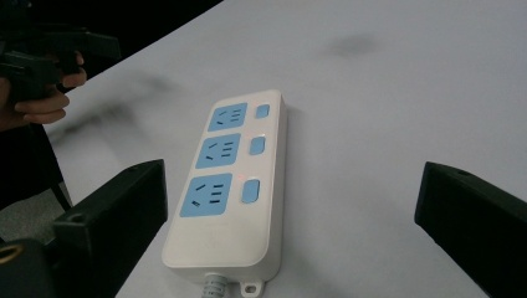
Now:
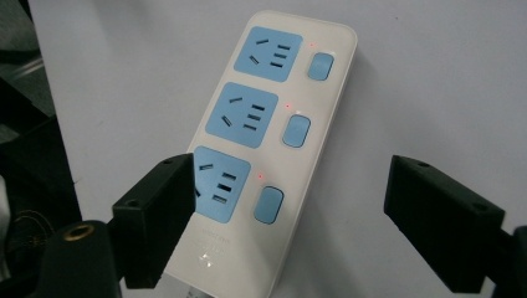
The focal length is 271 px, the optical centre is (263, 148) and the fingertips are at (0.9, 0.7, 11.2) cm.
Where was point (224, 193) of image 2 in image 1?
[217, 196]
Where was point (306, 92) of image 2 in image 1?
[257, 125]
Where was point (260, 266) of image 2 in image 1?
[255, 229]
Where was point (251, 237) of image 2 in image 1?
[243, 214]
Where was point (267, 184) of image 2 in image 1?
[246, 180]
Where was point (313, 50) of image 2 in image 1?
[255, 105]
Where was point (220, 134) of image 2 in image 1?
[207, 166]
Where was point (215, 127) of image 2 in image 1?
[202, 164]
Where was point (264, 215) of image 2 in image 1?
[249, 198]
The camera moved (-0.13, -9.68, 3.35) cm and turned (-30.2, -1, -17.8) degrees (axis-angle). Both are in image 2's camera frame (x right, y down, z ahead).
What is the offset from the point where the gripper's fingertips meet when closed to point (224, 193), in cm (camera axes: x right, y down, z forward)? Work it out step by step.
In image 1: (217, 196)
Lens distortion: small
Without the rotation = (217, 196) rotated by (30.2, 1, 17.8) degrees = (229, 34)
Disparity in y = 34 − 193 = -159 px
Pixels from centre = 34 − 148 = -114 px
Depth = (focal length × move down − pixels from centre × move ahead) / disparity = (271 × (-9.68) − (-114) × 3.35) / (-159) = (-2623.28 − (-381.9)) / (-159) = -2241.38 / (-159) = 14.1 cm
Right of the camera = (x − centre x) × depth / focal length = (224 − 263) × 14.1 / 271 = -2.0 cm
Down from the camera = (y − centre y) × depth / focal length = (193 − 148) × 14.1 / 271 = 2.3 cm
Offset = (right, down, depth) − fingertips = (-2.0, 2.3, 14.1) − (0.9, 0.7, 11.2) = (-2.9, 1.6, 2.9) cm
Would closing now pinch that exact spot? no
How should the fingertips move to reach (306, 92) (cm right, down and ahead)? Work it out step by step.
In image 1: (257, 125)
Lens distortion: small
Without the rotation = (257, 125) rotated by (30.2, 1, 17.8) degrees = (296, -39)
Disparity in y = -39 − 92 = -131 px
Pixels from centre = -39 − 148 = -187 px
Depth = (focal length × move down − pixels from centre × move ahead) / disparity = (271 × (-9.68) − (-187) × 3.35) / (-131) = (-2623.28 − (-626.45)) / (-131) = -1996.83 / (-131) = 15.2 cm
Right of the camera = (x − centre x) × depth / focal length = (306 − 263) × 15.2 / 271 = 2.4 cm
Down from the camera = (y − centre y) × depth / focal length = (92 − 148) × 15.2 / 271 = -3.1 cm
Offset = (right, down, depth) − fingertips = (2.4, -3.1, 15.2) − (0.9, 0.7, 11.2) = (1.5, -3.8, 4.0) cm
Would closing now pinch that exact spot? no
